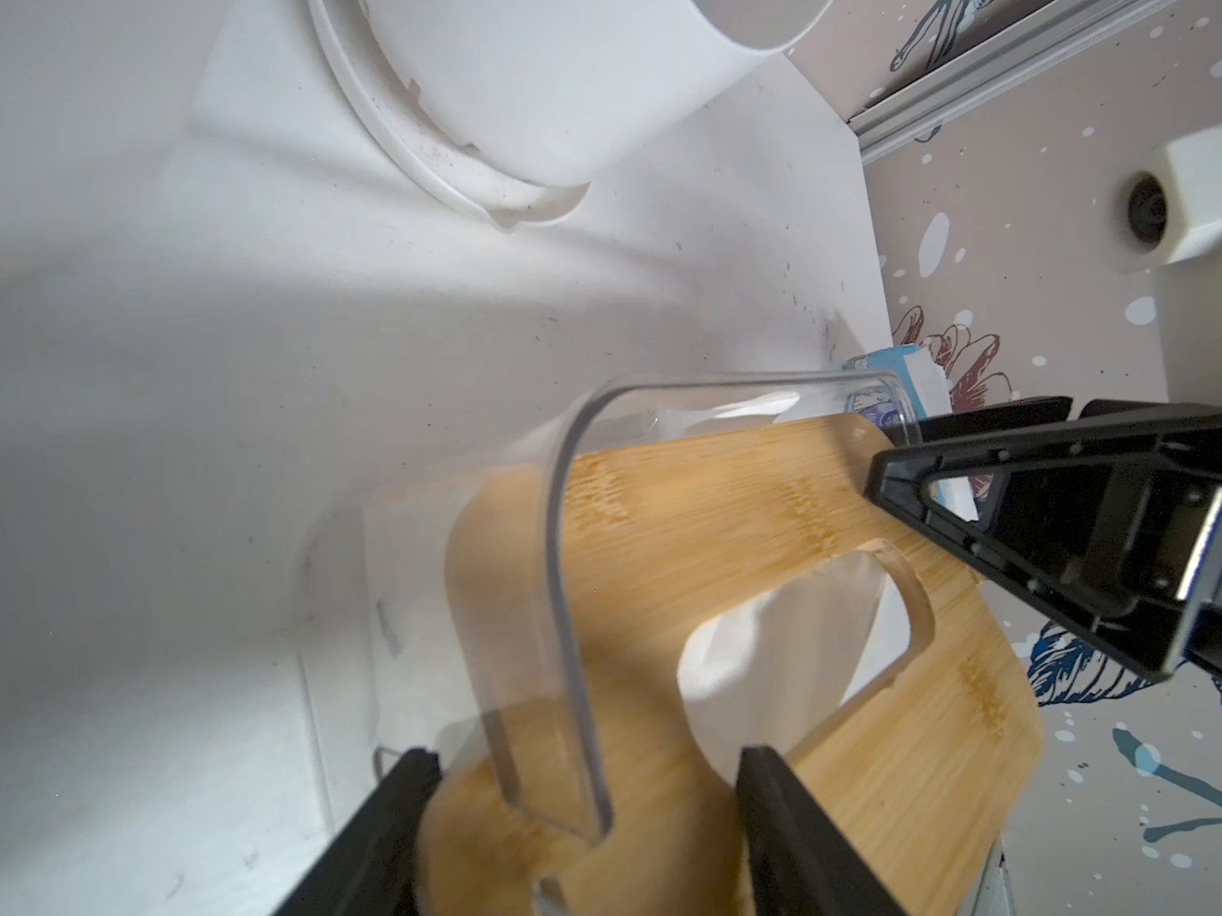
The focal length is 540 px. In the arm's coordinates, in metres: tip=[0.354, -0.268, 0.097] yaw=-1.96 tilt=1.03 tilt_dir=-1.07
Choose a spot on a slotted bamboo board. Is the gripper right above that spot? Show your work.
Slotted bamboo board: pixel (709, 510)
Going straight down, the gripper lands at: (595, 769)
Gap right in the picture: about 0.027 m
Gap up in the picture: about 0.046 m
Picture right, in the arm's axes = (cos(yaw), sin(yaw)) = (cos(-1.96), sin(-1.96)) = (-0.379, -0.925)
Picture up, in the arm's axes = (-sin(yaw), cos(yaw)) = (0.925, -0.379)
Move = gap right * picture right + gap up * picture up = 0.027 * (-0.379, -0.925) + 0.046 * (0.925, -0.379) = (0.032, -0.042) m
Target = tip + move = (0.354, -0.268) + (0.032, -0.042) = (0.386, -0.310) m
Distance to move = sqrt(0.032^2 + (-0.042)^2) = 0.053 m
Lined up (within 0.02 m)? 0.053 >= 0.02, so no
